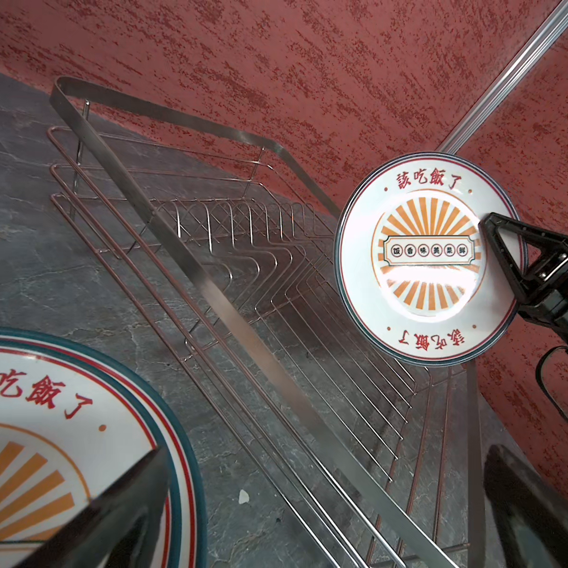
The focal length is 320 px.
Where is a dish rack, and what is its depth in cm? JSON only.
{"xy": [350, 424], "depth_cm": 35.3}
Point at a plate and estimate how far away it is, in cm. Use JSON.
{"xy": [429, 300], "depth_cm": 31.0}
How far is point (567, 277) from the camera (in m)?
0.26
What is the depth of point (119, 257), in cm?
29.8
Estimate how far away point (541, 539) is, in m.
0.07
